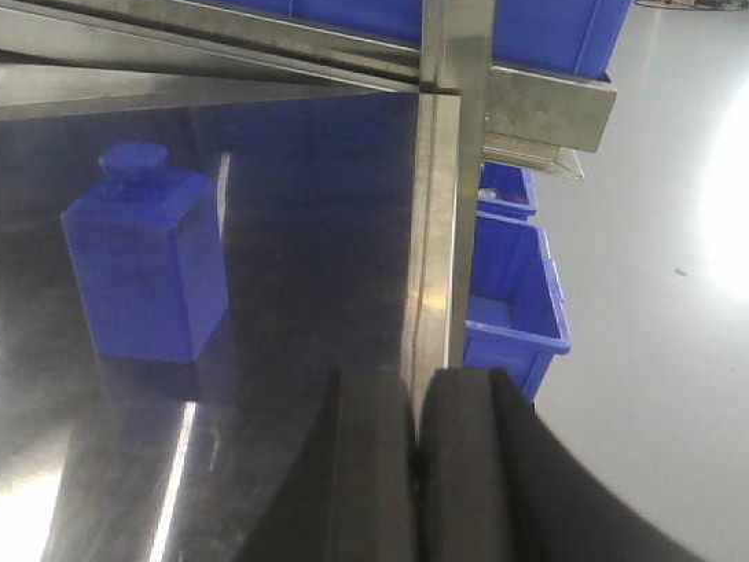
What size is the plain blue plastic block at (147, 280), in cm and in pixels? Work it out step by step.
Real size ≈ 9.4 cm
Endpoints: (131, 141), (157, 358)
Size in the image = √((157 - 131)² + (358 - 141)²) = 219 px
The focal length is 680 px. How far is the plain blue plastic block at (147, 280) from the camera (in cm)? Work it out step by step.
Depth = focal length · real size / size in the image = 680 · 9.4 / 219 = 29.2 cm
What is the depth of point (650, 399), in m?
1.47
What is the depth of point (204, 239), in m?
0.30
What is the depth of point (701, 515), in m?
1.22
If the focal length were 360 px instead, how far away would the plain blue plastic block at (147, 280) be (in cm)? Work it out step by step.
Depth = focal length · real size / size in the image = 360 · 9.4 / 219 = 15.5 cm
